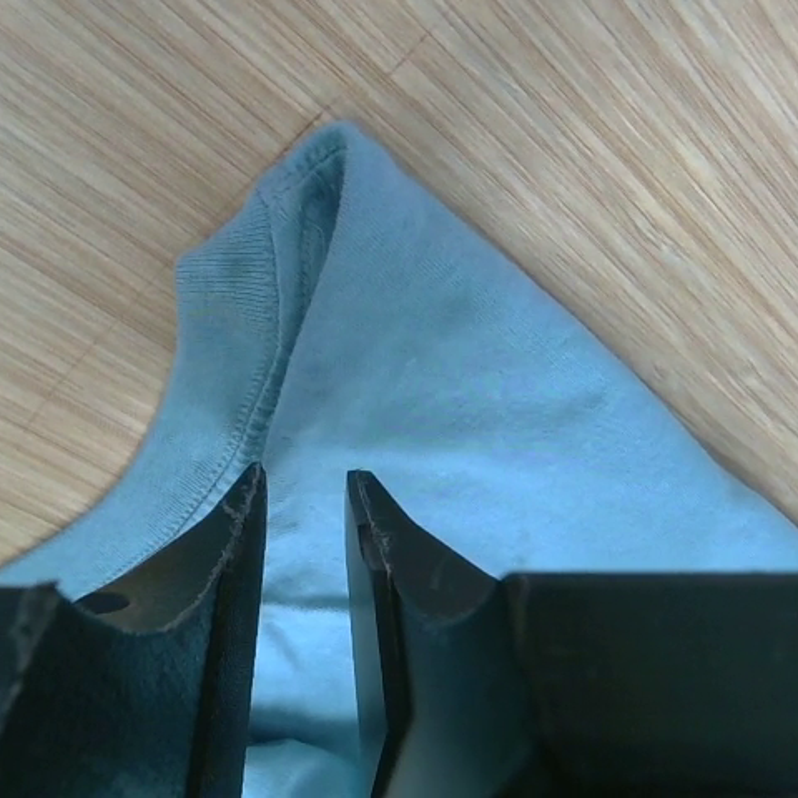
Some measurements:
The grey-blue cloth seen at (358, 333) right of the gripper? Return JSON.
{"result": true}
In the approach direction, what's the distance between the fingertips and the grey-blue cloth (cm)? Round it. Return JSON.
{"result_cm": 3}
